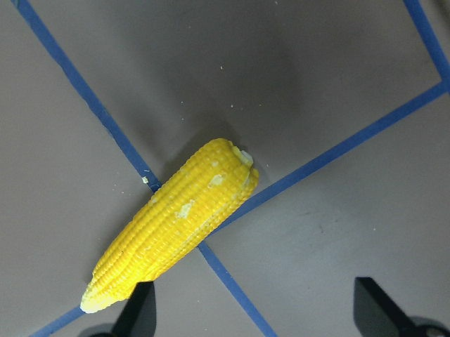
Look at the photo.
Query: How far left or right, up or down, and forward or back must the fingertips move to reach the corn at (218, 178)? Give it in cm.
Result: 1.9 cm left, 4.4 cm up and 6.6 cm forward to reach the corn.
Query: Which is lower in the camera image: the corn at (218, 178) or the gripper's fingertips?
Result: In the camera image, the gripper's fingertips appear lower than the corn at (218, 178).
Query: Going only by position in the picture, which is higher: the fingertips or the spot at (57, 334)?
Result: The fingertips are higher in the picture.
